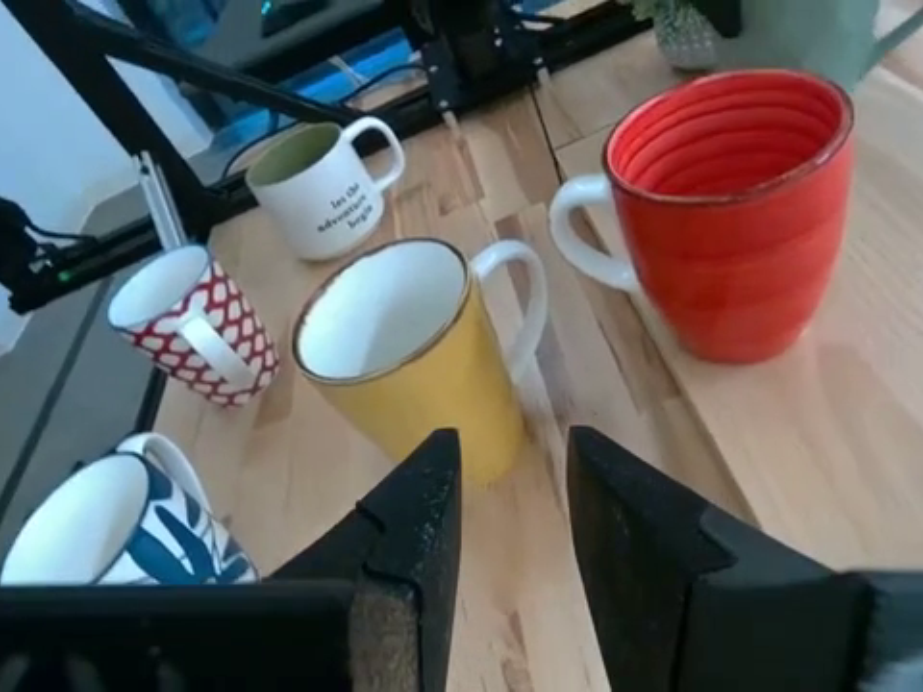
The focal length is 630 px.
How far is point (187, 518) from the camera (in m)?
0.306
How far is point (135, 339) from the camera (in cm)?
41.8
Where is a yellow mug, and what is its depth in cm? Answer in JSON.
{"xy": [362, 318], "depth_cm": 33.1}
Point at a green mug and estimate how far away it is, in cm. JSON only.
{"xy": [798, 35], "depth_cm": 31.0}
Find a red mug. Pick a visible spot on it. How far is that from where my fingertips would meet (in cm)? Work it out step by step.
Where the fingertips would meet: pixel (518, 454), depth ≈ 10.9 cm
Red mug: pixel (735, 277), depth ≈ 23.3 cm
Ahead = object depth − fingertip depth = 23.3 − 10.9 = 12.4 cm
Right of the fingertips ≈ 9.3 cm
Down from the fingertips ≈ -4.5 cm
Straight-line distance = √(ahead² + right² + down²) = √(12.4² + 9.3² + (-4.5)²) = 16.1 cm
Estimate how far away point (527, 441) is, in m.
0.360
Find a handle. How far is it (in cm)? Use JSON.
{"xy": [585, 191], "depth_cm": 26.7}
